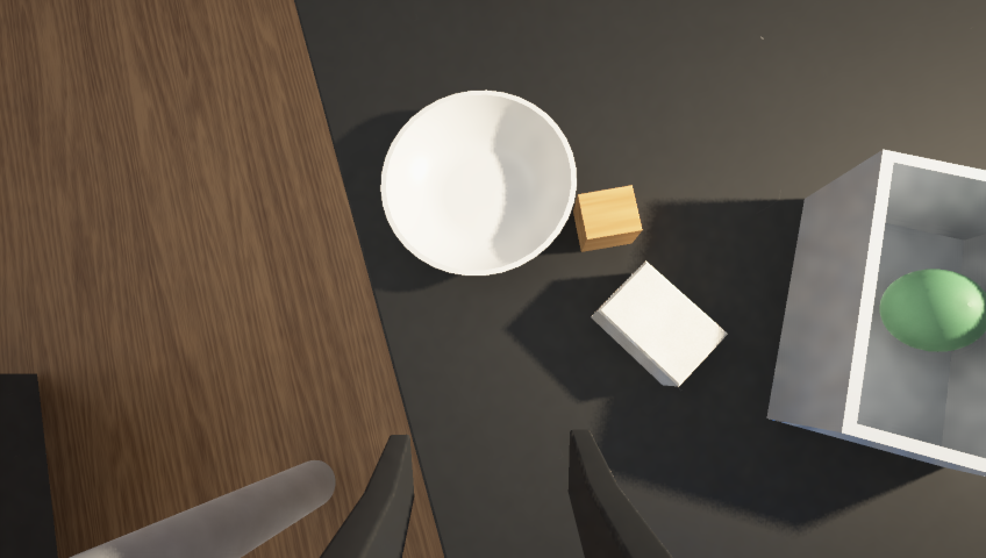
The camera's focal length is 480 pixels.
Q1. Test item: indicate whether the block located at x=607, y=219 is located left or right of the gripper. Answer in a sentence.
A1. To grasp the block located at x=607, y=219, the jaws have to slide right.

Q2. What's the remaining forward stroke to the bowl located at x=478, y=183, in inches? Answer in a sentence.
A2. Along the tool axis, the bowl located at x=478, y=183 sits beyond the tool tip by 7.2 inches.

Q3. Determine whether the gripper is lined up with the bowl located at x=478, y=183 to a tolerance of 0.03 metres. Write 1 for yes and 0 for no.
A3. 0

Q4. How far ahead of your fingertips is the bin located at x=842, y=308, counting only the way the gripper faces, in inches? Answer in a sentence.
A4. In the gripper's forward direction, the gap from the tips to the bin located at x=842, y=308 measures 3.3 inches.

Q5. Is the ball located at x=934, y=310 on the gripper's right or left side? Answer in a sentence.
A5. Measured against the claw, the ball located at x=934, y=310 lies right.

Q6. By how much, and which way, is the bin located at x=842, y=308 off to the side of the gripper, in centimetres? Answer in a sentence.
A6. The TCP must translate sideways to align with the bin located at x=842, y=308, by 16.6 centimetres right.

